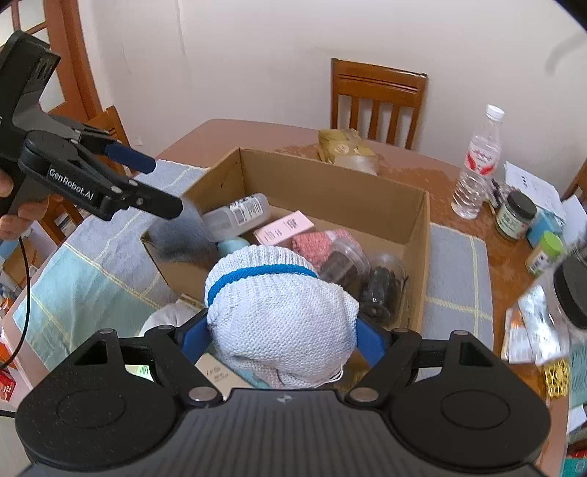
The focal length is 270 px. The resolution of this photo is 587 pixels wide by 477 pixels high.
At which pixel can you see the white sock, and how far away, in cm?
(279, 312), 10.4 cm

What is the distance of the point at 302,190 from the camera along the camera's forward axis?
39.5 centimetres

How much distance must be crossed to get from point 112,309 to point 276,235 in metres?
0.256

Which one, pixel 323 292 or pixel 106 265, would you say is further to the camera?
pixel 106 265

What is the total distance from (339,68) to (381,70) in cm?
16.3

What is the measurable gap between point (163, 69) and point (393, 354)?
5.400 ft

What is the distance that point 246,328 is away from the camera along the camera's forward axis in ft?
0.334

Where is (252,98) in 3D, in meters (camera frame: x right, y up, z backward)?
(-0.149, 0.727, -1.147)

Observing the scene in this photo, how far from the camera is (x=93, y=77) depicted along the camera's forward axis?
1251 millimetres

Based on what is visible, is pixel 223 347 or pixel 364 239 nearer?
pixel 223 347

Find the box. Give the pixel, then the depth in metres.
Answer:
(330,180), 0.360 metres

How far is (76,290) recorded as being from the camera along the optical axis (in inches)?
13.41

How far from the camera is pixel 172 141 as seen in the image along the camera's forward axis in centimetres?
153.1

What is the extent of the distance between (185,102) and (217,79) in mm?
276

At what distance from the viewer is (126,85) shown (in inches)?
51.13

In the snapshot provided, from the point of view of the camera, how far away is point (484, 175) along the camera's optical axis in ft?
1.144

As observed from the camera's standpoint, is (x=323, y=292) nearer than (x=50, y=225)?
Yes

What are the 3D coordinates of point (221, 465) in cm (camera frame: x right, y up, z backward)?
(-1.1, -3.6, -3.5)

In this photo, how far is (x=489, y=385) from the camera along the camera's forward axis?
0.162 ft
